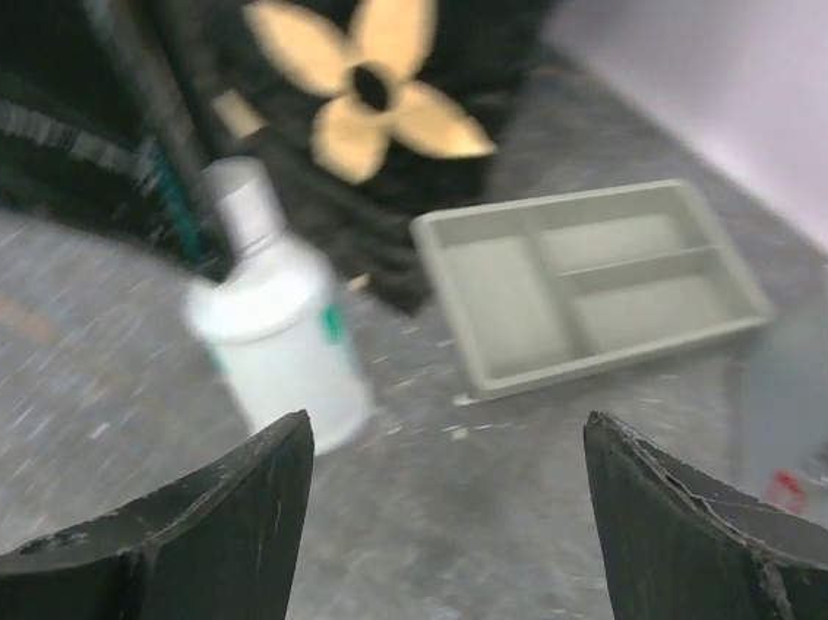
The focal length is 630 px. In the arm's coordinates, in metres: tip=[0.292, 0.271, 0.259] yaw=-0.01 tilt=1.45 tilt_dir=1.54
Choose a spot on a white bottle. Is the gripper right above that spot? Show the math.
White bottle: at (265, 320)
Spot straight below the gripper: (387, 612)
Error right in the picture ≈ -0.051 m
Error up in the picture ≈ 0.042 m
Picture right, in the arm's axes = (cos(yaw), sin(yaw)) = (cos(-0.01), sin(-0.01)) = (1.000, -0.010)
Picture up, in the arm's axes = (-sin(yaw), cos(yaw)) = (0.010, 1.000)
Move = error right × picture right + error up × picture up = -0.051 × (1.000, -0.010) + 0.042 × (0.010, 1.000) = (-0.051, 0.043) m
Target = tip + move = (0.292, 0.271) + (-0.051, 0.043) = (0.241, 0.314) m
Length of the move = √((-0.051)² + 0.043²) = 0.067 m
Lined up (within 0.02 m)? 0.067 ≥ 0.02, so no
